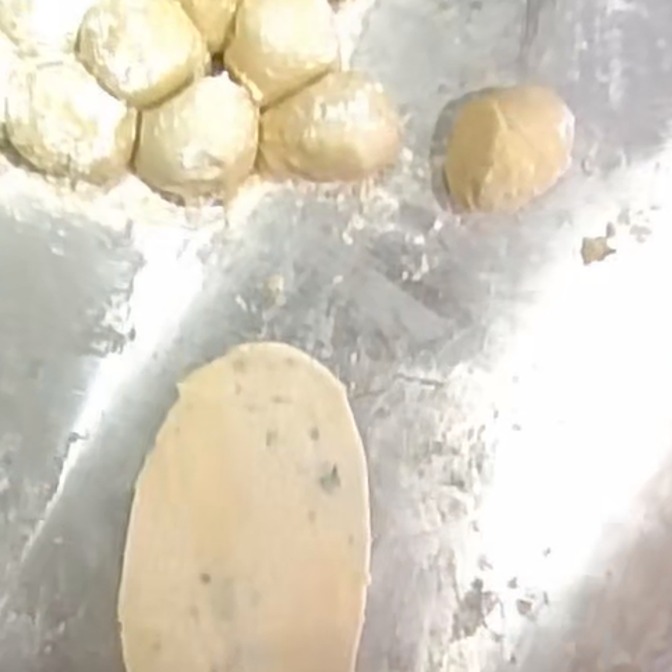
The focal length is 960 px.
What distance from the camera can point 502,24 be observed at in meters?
0.492

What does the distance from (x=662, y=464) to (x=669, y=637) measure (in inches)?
3.62

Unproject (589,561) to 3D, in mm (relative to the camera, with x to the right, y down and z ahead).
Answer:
(131, 117, 499)

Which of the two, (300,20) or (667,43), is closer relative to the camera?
(300,20)

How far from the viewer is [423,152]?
0.489m

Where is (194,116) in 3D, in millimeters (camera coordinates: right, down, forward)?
(-63, -96, 424)

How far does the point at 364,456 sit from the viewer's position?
0.484 meters

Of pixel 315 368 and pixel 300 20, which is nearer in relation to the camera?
pixel 300 20

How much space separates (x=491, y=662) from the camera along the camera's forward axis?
19.52 inches

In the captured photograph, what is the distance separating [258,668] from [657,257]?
292 millimetres

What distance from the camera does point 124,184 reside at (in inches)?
18.57

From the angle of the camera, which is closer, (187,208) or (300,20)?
(300,20)

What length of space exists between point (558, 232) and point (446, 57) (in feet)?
0.341

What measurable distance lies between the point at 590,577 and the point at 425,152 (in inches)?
9.26

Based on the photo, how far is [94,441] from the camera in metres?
0.473

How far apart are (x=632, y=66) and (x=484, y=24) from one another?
0.079 meters

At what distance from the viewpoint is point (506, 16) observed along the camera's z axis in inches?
19.39

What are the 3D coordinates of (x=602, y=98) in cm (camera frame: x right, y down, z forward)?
(13.4, -11.9, 49.7)

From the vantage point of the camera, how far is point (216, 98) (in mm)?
430

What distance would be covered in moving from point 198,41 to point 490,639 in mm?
330

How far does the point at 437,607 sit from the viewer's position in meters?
0.492
